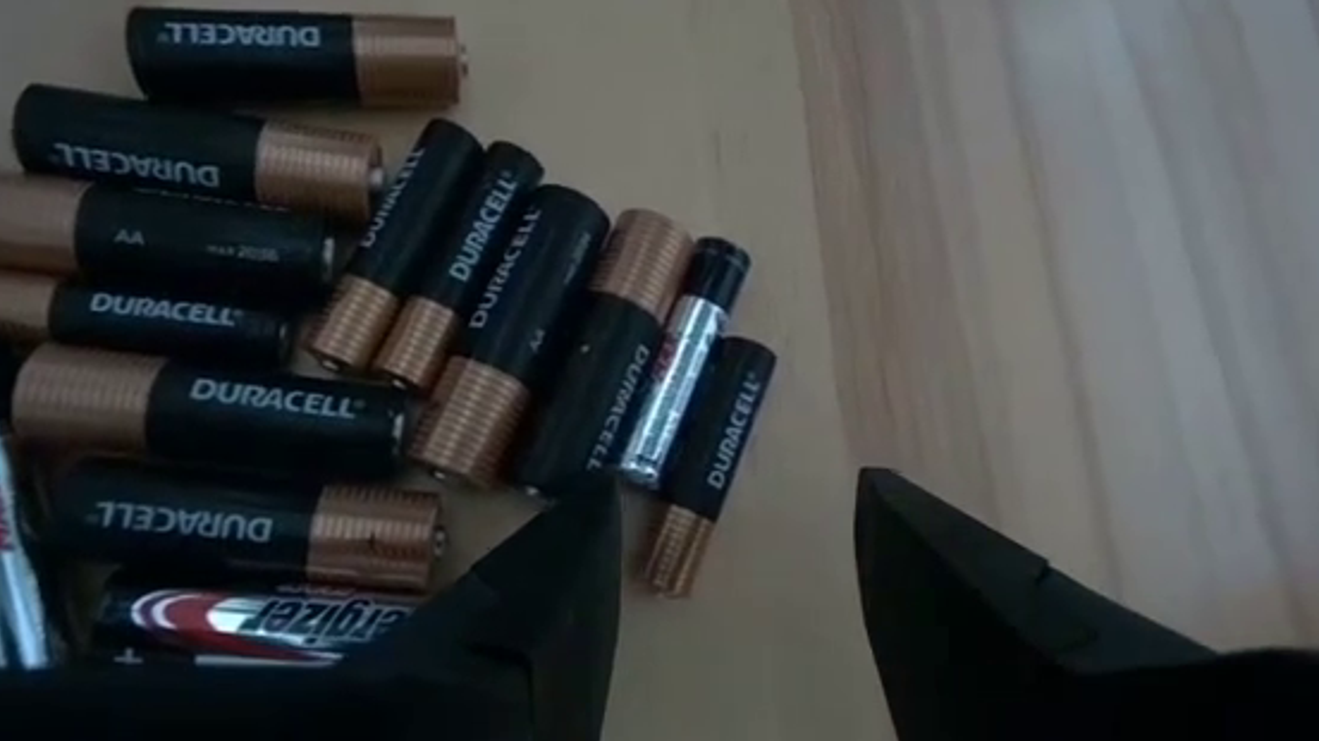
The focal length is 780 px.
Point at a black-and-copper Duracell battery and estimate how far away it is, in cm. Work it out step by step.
Location: (209, 56)
Edge pixels: (129, 54), (463, 64)
Size in pixels = sqrt((463 - 129)^2 + (64 - 54)^2) = 334 px
Physical size: about 5.0 cm
Distance from the camera = focal length * physical size / size in pixels = 780 * 5.0 / 334 = 11.7 cm
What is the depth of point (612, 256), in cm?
12.5
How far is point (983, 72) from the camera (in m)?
0.163
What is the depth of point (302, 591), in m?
0.107
